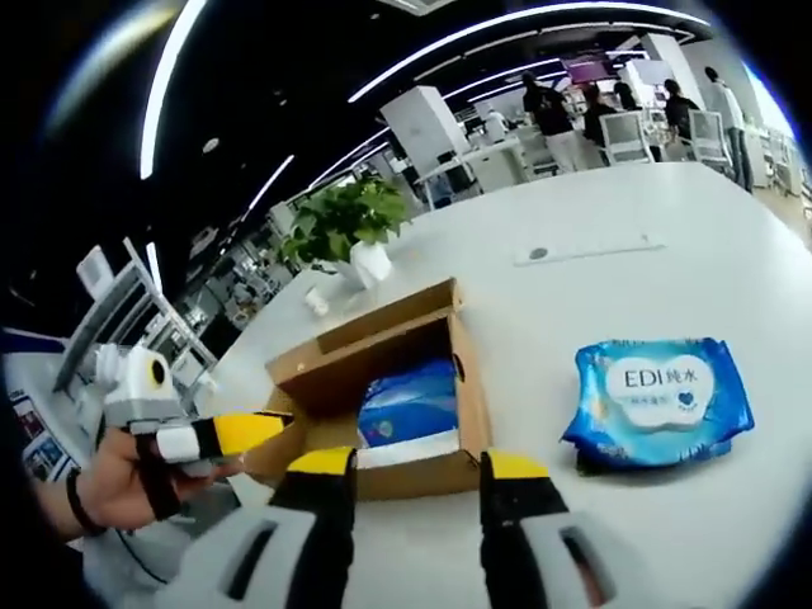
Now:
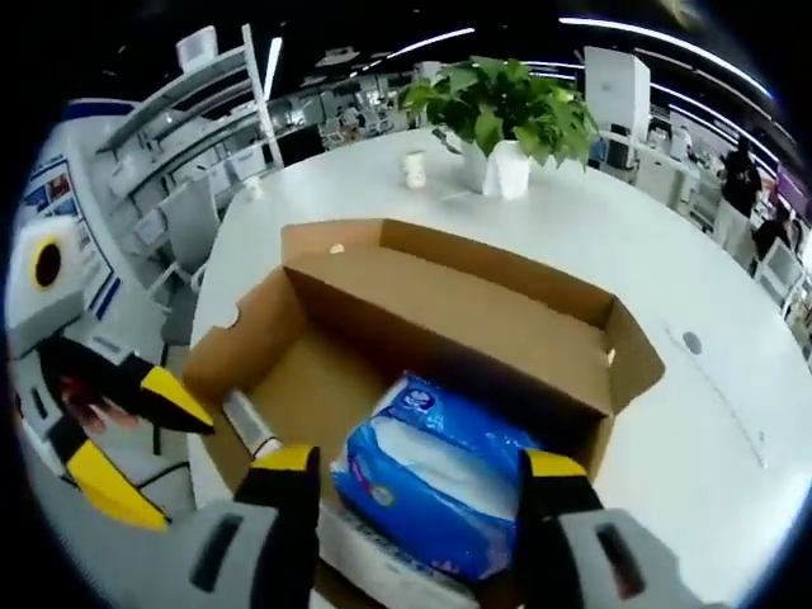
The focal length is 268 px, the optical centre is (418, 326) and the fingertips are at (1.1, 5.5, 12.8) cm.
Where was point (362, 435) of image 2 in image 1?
[362, 415]
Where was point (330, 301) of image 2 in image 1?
[312, 383]
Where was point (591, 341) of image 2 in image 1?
[448, 308]
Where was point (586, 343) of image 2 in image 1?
[443, 310]
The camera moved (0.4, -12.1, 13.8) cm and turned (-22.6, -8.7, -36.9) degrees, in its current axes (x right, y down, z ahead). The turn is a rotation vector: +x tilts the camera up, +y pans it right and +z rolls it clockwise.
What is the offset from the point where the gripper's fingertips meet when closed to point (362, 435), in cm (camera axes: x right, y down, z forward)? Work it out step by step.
Same point in image 1: (362, 415)
Lens distortion: small
Corrected for the turn = (362, 415) rotated by (22.6, 8.7, 36.9) degrees = (395, 276)
Disparity in y = 276 − 435 = -159 px
Pixels from centre = 276 − 326 = -50 px
Depth = (focal length × move down − pixels from centre × move ahead) ÷ disparity = (268 × (-12.1) − (-50) × 13.8) ÷ (-159) = (-3242.8 − (-690)) ÷ (-159) = -2552.8 ÷ (-159) = 16.1 cm
Right of the camera ≈ -3.6 cm
Down from the camera ≈ 7.0 cm
From the fingertips = (right, down, depth) − fingertips = (-3.6, 7.0, 16.1) − (1.1, 5.5, 12.8) = (-4.7, 1.5, 3.3) cm
Is that point where the fingertips would close? no
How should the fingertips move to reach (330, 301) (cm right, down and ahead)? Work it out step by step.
Same point in image 1: (312, 383)
Lens distortion: small
Corrected for the turn = (312, 383) rotated by (22.6, 8.7, 36.9) degrees = (372, 220)
Disparity in y = 220 − 301 = -81 px
Pixels from centre = 220 − 326 = -106 px
Depth = (focal length × move down − pixels from centre × move ahead) ÷ disparity = (268 × (-12.1) − (-106) × 13.8) ÷ (-81) = (-3242.8 − (-1462.8)) ÷ (-81) = -1780 ÷ (-81) = 22.0 cm
Right of the camera ≈ -7.5 cm
Down from the camera ≈ -2.2 cm
From the fingertips = (right, down, depth) − fingertips = (-7.5, -2.2, 22.0) − (1.1, 5.5, 12.8) = (-8.6, -7.7, 9.2) cm
Is that point where the fingertips would close? no
